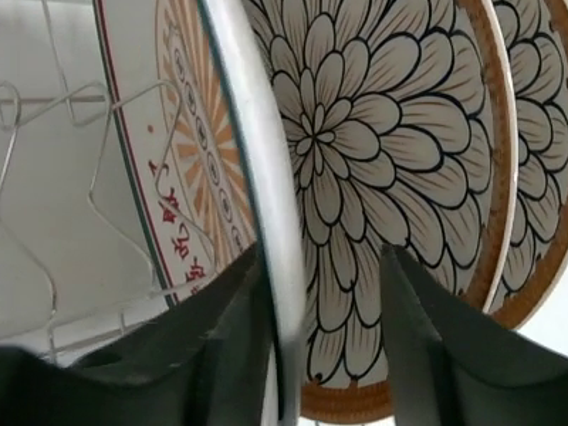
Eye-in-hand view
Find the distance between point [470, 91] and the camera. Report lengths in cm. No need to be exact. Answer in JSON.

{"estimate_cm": 16}

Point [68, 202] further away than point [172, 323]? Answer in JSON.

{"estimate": true}

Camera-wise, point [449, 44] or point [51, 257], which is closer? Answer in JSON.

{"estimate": "point [449, 44]"}

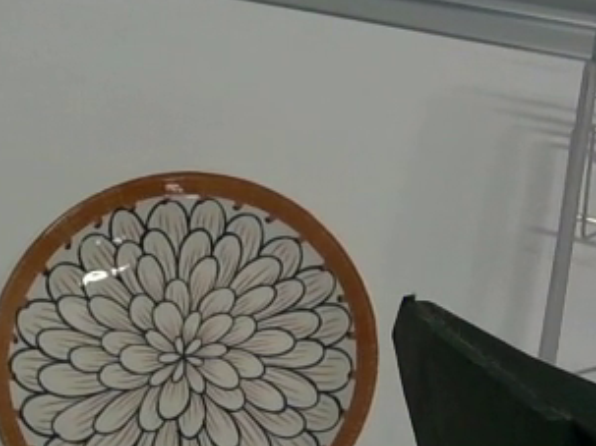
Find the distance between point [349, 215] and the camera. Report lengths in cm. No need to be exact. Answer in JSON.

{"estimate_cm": 48}

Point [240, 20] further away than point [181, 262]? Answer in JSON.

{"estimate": true}

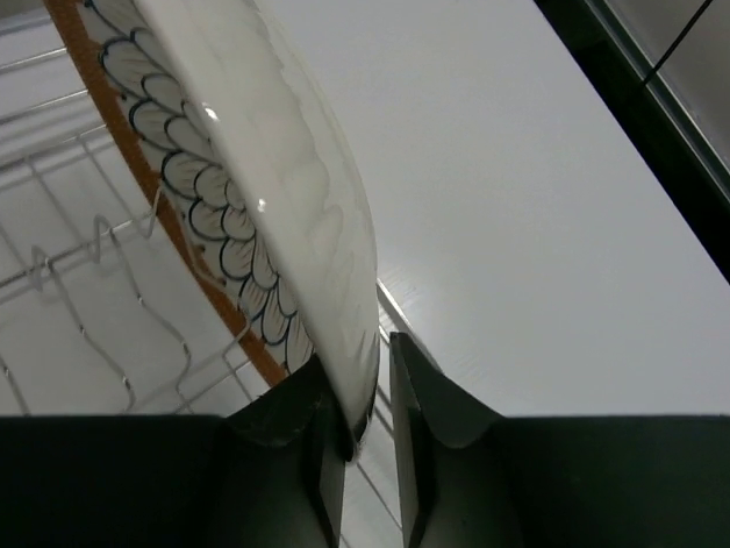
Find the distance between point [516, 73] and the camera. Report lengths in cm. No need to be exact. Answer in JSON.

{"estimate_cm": 43}

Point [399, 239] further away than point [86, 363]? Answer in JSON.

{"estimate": true}

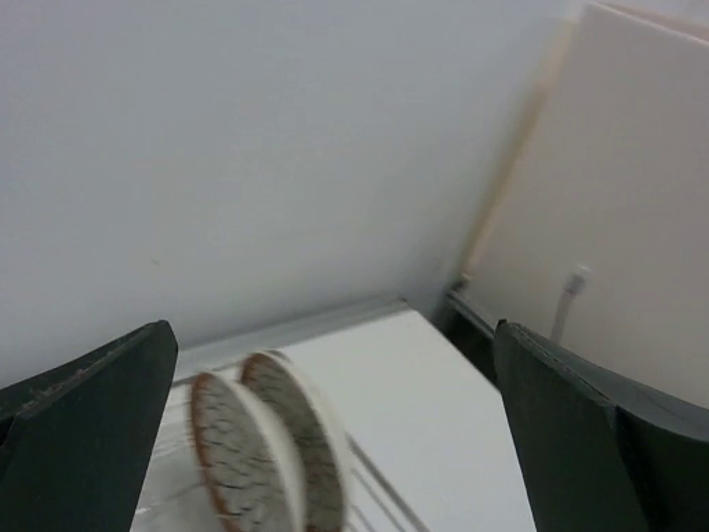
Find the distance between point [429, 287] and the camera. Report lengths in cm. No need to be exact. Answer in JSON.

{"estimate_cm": 113}

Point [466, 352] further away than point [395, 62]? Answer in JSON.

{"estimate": true}

